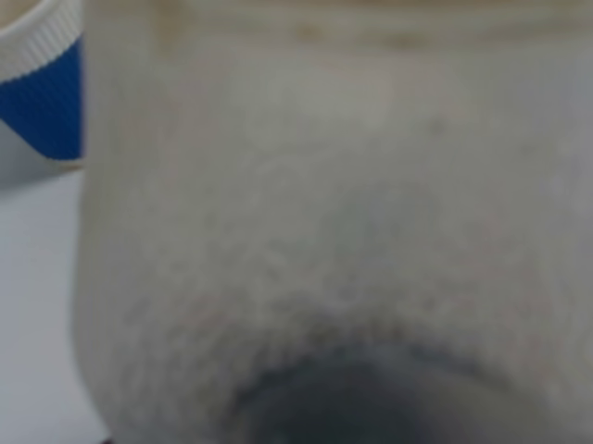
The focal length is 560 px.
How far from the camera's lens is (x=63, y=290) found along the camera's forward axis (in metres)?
0.252

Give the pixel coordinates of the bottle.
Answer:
(324,213)

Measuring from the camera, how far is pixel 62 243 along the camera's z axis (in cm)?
26.8

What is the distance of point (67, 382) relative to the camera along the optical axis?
0.738ft

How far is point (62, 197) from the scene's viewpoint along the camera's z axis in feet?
0.940

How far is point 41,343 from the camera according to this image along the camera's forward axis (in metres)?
0.237

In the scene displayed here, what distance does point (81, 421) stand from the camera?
8.43 inches
